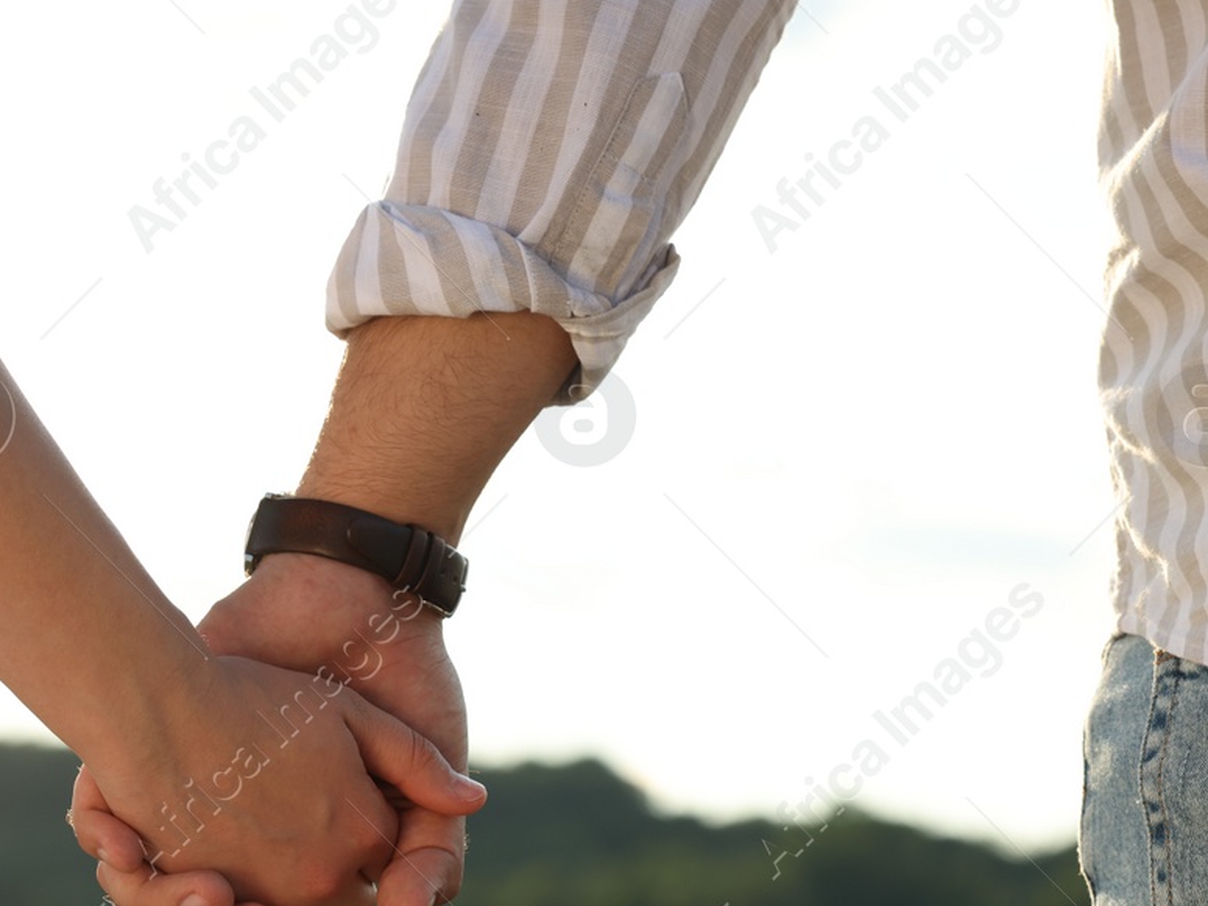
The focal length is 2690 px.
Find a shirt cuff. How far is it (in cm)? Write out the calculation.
Position in the image: (482, 283)
Edge pixels: (340, 254), (644, 317)
Apparent size = √((644 − 340)² + (317 − 254)²) = 310 px
Real size ≈ 10.0 cm
Distance = focal length × real size ÷ apparent size = 2690 × 10.0 ÷ 310 = 86.8 cm
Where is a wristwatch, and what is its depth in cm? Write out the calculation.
Position in the image: (360, 546)
Edge pixels: (257, 516), (462, 576)
Apparent size = √((462 − 257)² + (576 − 516)²) = 214 px
Real size ≈ 7.3 cm
Distance = focal length × real size ÷ apparent size = 2690 × 7.3 ÷ 214 = 91.8 cm
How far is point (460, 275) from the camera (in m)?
0.86
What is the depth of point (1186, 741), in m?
0.67
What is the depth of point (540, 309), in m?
0.86
